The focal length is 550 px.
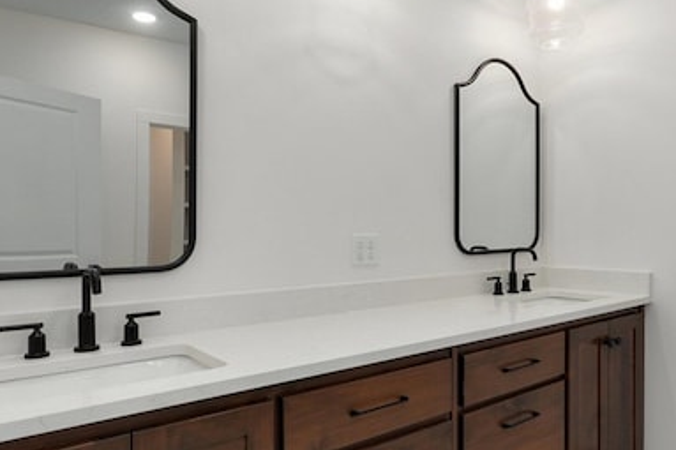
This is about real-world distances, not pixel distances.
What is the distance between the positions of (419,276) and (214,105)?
1052 mm

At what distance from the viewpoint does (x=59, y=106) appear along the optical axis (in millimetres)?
1565

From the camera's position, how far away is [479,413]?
1.61 meters

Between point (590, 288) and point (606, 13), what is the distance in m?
1.30

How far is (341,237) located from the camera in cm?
207

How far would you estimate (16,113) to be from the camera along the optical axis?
4.96 feet

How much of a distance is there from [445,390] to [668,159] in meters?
1.51

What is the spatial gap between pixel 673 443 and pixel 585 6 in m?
2.05

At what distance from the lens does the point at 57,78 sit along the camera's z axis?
1.57 meters

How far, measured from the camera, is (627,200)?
2.35 meters

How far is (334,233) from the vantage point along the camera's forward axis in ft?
6.71

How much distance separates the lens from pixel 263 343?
5.06 feet

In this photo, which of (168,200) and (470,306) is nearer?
(168,200)

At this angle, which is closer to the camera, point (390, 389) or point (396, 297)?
point (390, 389)

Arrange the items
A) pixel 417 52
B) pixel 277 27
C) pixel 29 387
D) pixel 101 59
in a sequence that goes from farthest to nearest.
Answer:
pixel 417 52, pixel 277 27, pixel 101 59, pixel 29 387

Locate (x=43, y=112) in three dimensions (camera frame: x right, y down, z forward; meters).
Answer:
(-0.75, -0.29, 1.55)

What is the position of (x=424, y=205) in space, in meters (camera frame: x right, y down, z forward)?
(0.38, -0.08, 2.31)

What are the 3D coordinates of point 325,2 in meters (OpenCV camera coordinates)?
(-0.03, -0.81, 2.03)

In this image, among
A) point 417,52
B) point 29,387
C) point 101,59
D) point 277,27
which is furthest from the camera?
point 417,52

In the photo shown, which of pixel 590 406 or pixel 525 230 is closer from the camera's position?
pixel 590 406

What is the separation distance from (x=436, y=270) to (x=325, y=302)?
59cm

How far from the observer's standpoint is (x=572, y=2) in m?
2.33

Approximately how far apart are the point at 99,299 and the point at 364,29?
1.34 meters
